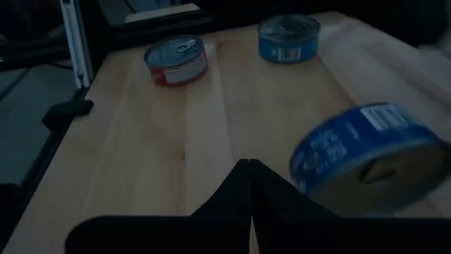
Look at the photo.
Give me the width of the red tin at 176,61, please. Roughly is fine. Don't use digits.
seventy-six millimetres
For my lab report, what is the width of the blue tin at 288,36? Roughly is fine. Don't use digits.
seventy-six millimetres
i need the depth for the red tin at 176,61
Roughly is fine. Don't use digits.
two hundred ninety-one millimetres
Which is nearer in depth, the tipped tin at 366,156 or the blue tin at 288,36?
the tipped tin
